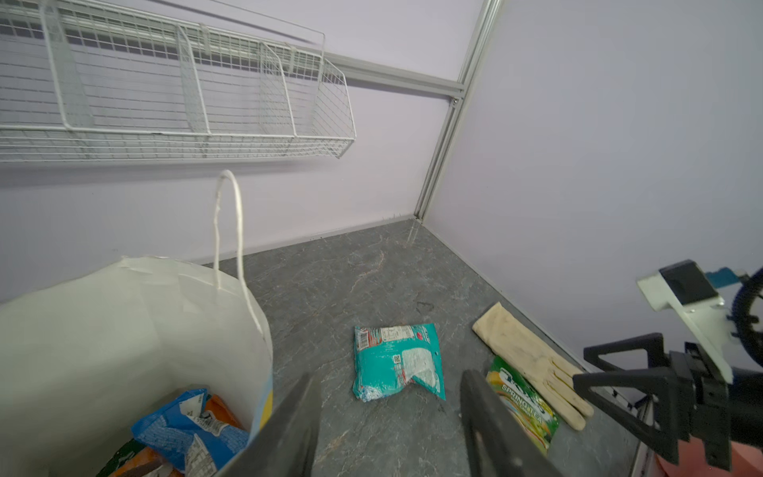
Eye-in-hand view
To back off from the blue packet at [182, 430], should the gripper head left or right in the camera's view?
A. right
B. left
A
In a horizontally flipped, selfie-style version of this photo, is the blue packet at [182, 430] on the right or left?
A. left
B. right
B
